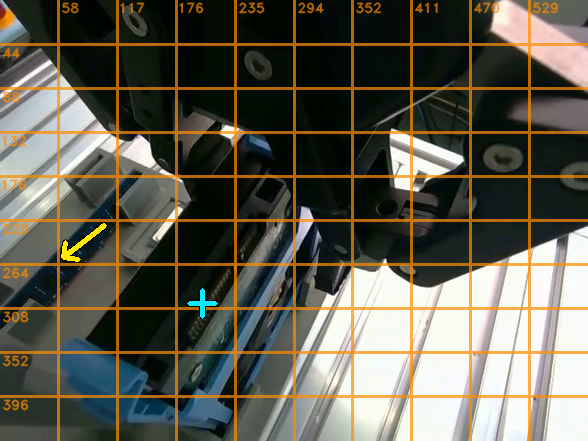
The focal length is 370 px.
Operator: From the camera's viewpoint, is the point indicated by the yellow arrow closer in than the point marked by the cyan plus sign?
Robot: no
